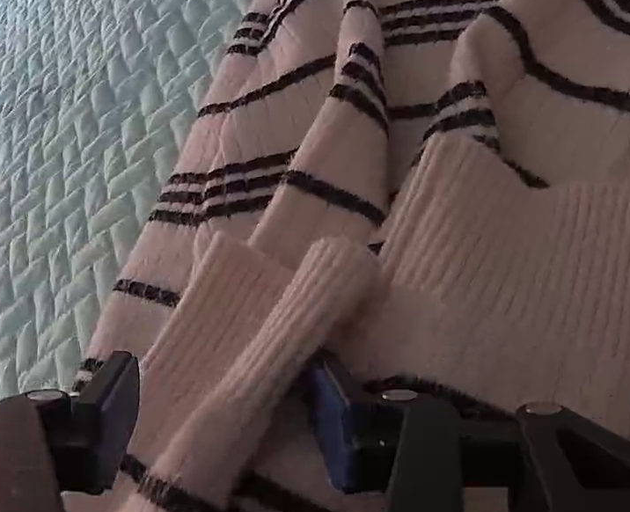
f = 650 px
Q1. Checking: how far is point <193, 179> from my camera right now?
A1. ~25.8 centimeters

Q2. Depth reading at point <551, 270>?
A2. ~17.1 centimeters

Q3. What's the depth of point <512, 228> in this frame?
A3. ~17.8 centimeters

Q4. What distance is point <293, 252> from the camera at?
A4. ~20.6 centimeters

Q5. How far away from the viewer does point <404, 336> sit?
A5. ~16.4 centimeters

Q6. distance camera point <45, 325>
A6. ~29.7 centimeters

Q7. How much distance separates the camera from point <26, 124>?
A7. ~40.8 centimeters

